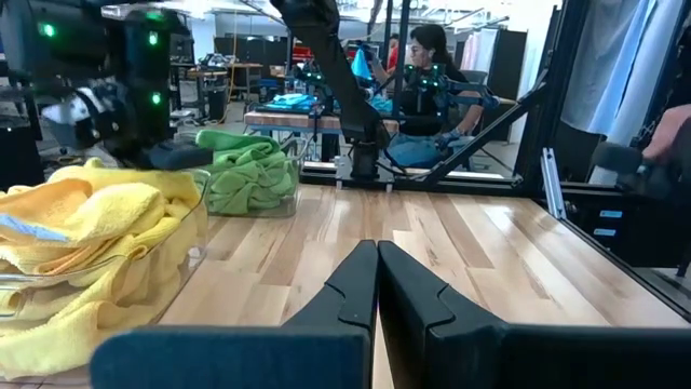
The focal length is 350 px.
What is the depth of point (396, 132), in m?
1.787
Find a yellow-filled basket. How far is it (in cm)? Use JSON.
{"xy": [125, 290], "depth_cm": 28.6}
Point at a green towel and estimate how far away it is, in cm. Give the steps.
Location: (253, 172)
Edges: (243, 136), (256, 209)
Apparent size = √((256 − 243)² + (209 − 136)²) = 74 px
True size ≈ 12.8 cm
Distance = focal length × true size ÷ apparent size = 350 × 12.8 ÷ 74 = 60.5 cm
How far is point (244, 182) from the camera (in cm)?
57.7
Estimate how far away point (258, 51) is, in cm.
470.4
